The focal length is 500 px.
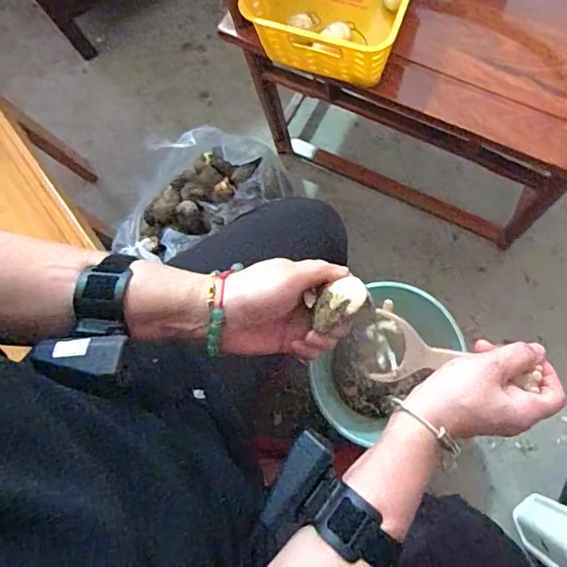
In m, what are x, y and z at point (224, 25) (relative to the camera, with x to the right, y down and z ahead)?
(-0.083, -0.372, 0.694)

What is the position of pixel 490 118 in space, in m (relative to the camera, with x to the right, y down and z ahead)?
(0.278, -0.222, 0.617)

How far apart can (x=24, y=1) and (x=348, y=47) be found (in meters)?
1.050

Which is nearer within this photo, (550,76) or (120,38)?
(550,76)

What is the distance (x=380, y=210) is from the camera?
99.6 cm

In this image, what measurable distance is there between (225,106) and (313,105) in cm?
22.0

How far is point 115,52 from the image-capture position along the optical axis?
3.865ft

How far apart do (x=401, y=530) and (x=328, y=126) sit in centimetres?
85.3

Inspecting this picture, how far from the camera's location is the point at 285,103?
994 millimetres

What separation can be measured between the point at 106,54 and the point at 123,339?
3.413 feet

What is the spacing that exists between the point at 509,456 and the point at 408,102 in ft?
2.268

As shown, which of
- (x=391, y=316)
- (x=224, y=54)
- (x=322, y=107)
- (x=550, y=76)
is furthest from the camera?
(x=224, y=54)

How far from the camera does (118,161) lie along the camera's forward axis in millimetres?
1120

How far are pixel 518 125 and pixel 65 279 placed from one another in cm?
55.8

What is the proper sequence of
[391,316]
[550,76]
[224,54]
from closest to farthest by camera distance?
[391,316], [550,76], [224,54]

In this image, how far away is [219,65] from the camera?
44.42 inches

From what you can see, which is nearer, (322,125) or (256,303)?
(256,303)

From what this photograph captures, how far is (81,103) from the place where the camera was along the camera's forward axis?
3.726ft

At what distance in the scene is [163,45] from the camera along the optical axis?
45.96 inches

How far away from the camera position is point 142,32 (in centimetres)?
116.9

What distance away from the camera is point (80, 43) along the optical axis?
118.1cm

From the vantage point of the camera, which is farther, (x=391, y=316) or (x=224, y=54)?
(x=224, y=54)

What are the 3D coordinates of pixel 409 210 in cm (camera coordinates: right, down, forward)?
(26.5, -15.4, 99.7)
